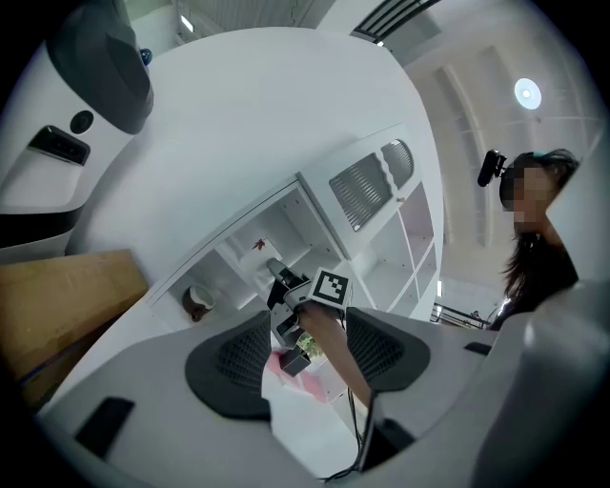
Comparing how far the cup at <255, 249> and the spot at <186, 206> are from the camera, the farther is the spot at <186, 206>.
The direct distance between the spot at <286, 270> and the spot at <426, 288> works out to 102.6 cm.
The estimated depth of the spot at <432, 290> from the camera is 146.6 cm.
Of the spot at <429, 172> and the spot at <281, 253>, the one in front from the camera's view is the spot at <281, 253>.
